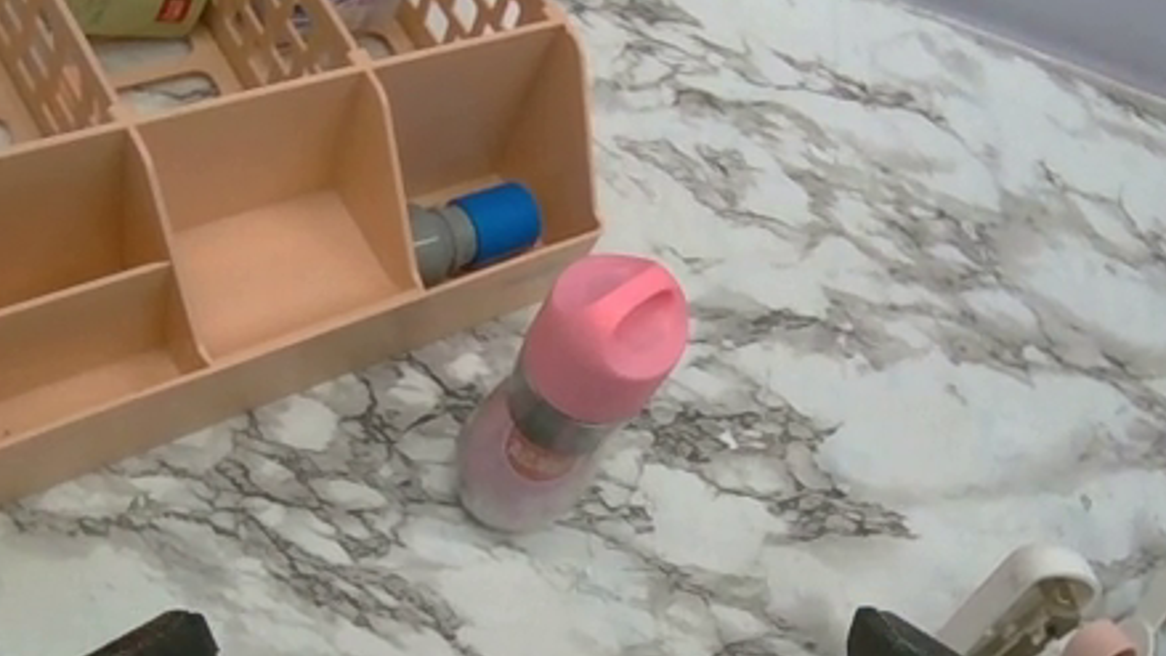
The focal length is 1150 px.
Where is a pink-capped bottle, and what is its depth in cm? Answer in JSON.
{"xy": [609, 333], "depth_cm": 31.4}
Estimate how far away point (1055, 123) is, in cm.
64.4
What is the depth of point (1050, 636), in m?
0.374
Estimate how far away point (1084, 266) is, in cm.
60.3
